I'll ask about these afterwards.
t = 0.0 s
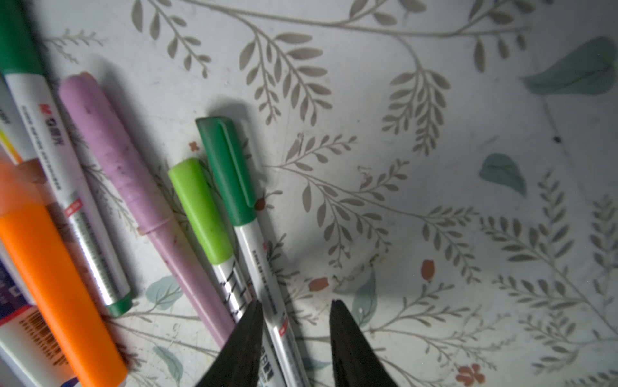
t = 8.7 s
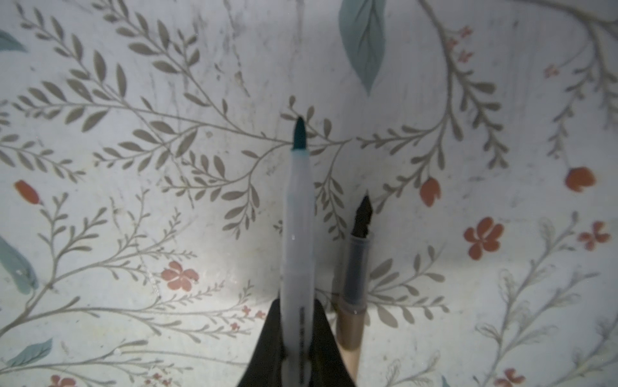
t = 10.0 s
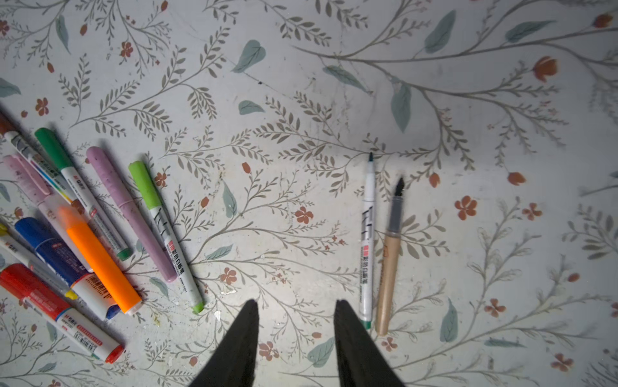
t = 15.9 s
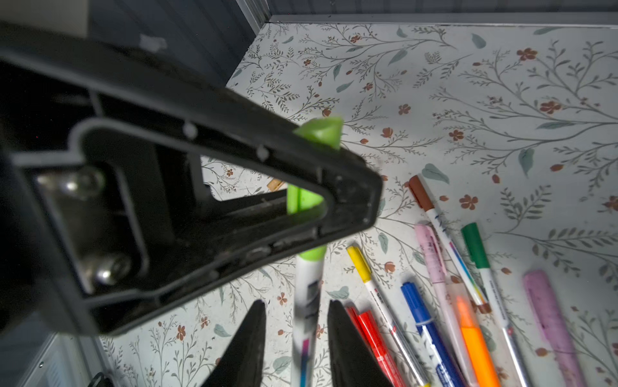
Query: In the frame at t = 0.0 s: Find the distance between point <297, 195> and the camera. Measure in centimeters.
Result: around 9.4 centimetres
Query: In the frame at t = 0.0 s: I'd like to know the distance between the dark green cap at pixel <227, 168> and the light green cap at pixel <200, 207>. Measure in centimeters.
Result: around 2.0 centimetres
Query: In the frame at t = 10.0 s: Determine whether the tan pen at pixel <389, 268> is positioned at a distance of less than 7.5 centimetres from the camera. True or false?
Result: false
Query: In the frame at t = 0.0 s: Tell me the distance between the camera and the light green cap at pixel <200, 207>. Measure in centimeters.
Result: around 8.8 centimetres
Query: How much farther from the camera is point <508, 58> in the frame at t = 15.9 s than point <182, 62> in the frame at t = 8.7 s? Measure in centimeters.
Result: 20.1 centimetres
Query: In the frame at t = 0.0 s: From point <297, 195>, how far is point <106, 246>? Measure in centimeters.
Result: around 9.0 centimetres
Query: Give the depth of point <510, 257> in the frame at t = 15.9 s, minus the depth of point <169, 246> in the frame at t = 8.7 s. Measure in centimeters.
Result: 12.1 centimetres
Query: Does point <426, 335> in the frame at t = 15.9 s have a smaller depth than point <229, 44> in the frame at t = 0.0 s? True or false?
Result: false
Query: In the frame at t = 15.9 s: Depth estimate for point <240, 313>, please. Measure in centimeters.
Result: around 30.5 centimetres
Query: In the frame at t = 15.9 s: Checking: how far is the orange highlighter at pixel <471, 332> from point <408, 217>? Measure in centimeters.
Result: around 11.2 centimetres
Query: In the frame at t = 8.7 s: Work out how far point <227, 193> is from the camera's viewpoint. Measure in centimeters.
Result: around 8.4 centimetres
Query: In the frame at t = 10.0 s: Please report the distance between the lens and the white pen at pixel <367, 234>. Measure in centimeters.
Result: around 17.2 centimetres
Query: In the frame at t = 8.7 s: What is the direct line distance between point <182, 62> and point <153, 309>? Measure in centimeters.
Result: around 9.8 centimetres
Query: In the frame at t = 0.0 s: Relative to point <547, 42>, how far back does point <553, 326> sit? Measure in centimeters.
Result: around 2.6 centimetres
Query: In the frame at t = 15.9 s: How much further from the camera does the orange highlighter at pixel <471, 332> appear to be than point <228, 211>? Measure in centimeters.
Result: around 11.2 centimetres
